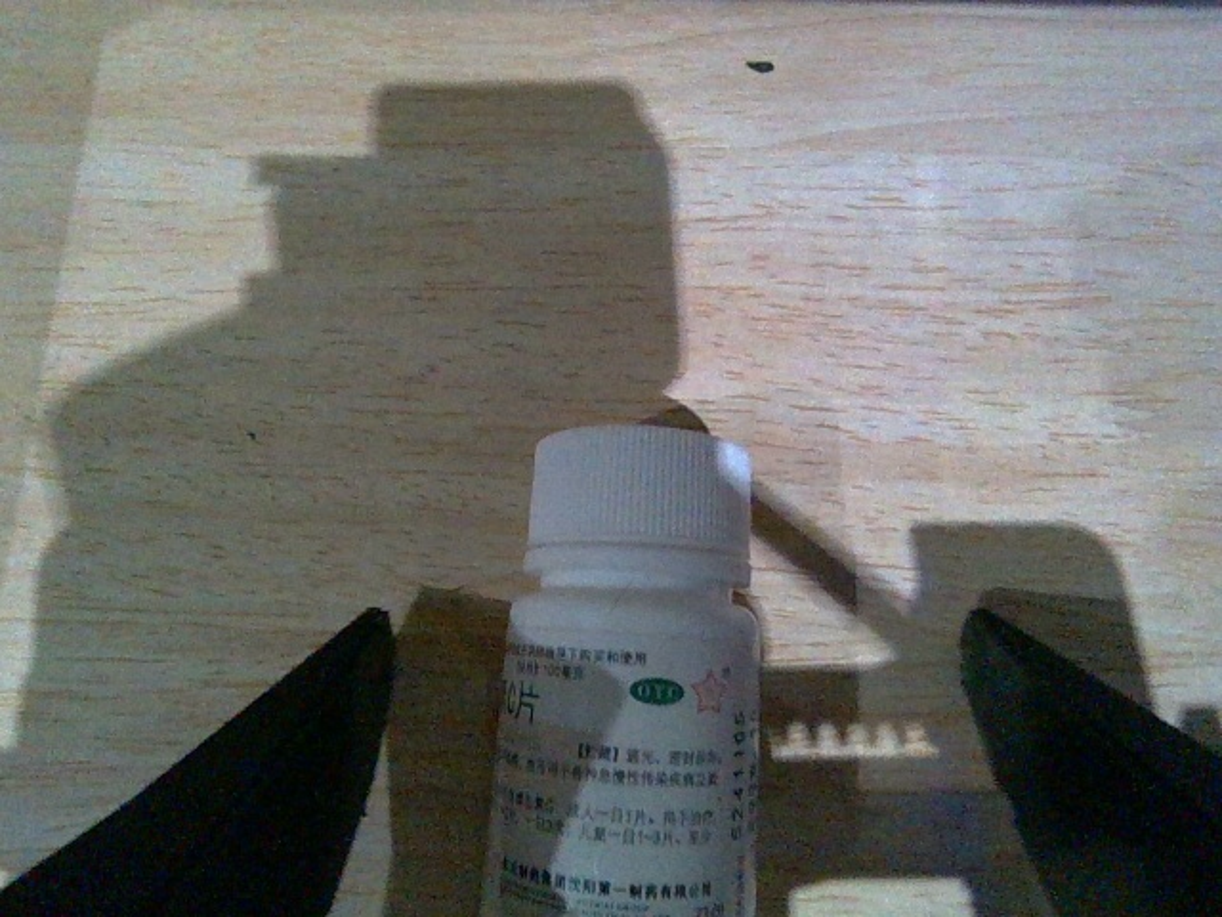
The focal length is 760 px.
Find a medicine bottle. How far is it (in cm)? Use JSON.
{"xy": [631, 669], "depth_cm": 7.6}
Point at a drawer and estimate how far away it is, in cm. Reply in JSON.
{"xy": [915, 287], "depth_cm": 11.0}
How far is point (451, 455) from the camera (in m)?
0.107
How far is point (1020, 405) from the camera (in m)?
0.105
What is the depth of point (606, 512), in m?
0.079
